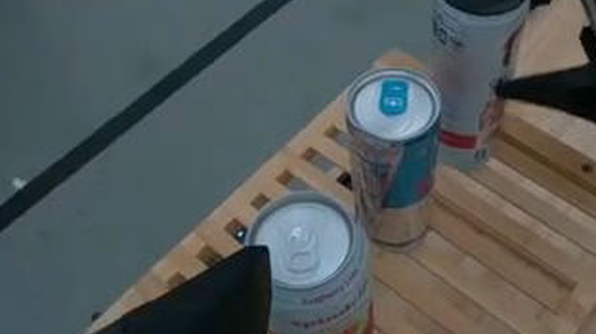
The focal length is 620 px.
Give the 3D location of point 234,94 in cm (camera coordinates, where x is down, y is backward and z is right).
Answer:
(-21.1, -186.1, -17.7)

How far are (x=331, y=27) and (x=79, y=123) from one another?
0.79 meters

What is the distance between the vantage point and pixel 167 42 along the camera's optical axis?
2.01 m

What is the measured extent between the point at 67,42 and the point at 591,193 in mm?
1907

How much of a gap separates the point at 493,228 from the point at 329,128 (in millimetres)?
149

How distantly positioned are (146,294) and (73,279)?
1.24 metres

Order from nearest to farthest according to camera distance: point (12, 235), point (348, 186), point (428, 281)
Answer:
point (428, 281), point (348, 186), point (12, 235)

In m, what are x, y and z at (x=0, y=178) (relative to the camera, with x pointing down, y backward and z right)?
(0.032, -1.784, -0.774)

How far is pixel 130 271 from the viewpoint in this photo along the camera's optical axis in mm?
1580

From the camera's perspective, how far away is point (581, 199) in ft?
1.40

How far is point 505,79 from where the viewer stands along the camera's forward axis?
0.37 m

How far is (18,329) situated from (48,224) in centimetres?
27.3

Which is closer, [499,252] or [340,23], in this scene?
[499,252]

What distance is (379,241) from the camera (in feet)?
1.35

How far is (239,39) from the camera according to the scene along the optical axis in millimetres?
1986

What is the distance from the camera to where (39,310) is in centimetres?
155.3

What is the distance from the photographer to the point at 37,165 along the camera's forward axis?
5.891 feet

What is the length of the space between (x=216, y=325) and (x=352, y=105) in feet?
0.85

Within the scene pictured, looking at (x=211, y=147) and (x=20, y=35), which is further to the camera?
(x=20, y=35)

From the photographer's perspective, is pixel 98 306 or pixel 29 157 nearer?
pixel 98 306

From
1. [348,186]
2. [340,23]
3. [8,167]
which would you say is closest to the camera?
[348,186]

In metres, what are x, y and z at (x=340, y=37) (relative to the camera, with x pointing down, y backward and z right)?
(-0.406, -1.945, 0.141)

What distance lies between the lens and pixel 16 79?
198.5cm
